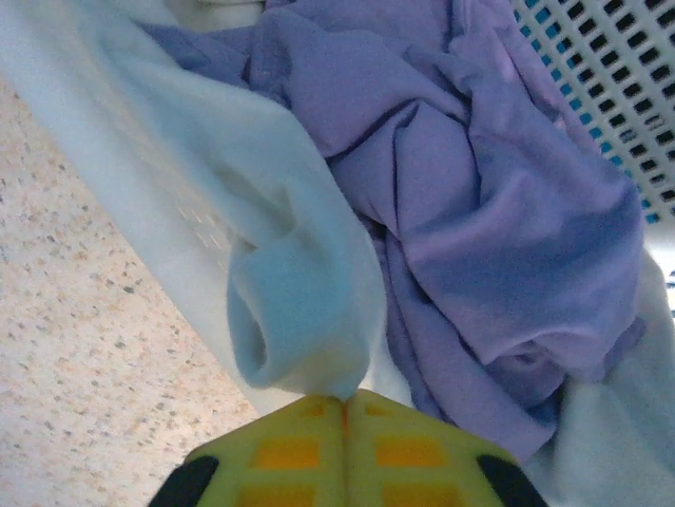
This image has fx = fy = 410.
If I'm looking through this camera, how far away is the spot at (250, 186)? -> ~4.8 inches
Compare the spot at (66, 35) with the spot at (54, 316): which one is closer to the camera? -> the spot at (66, 35)
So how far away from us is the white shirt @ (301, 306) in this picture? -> ~3.9 inches
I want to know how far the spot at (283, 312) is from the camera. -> ~3.8 inches
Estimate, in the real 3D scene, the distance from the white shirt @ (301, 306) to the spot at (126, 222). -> ~2.1 inches
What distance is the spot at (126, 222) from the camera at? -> ~4.3 inches
